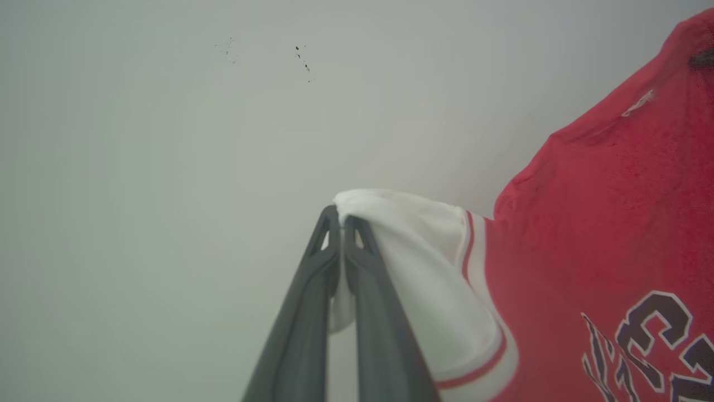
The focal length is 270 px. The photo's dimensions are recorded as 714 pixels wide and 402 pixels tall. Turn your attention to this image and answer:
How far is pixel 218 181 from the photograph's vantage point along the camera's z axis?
367 millimetres

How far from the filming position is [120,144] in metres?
0.342

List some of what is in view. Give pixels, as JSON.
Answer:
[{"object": "plain pale wall", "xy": [140, 168]}]

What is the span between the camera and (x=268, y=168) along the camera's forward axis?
0.363 metres
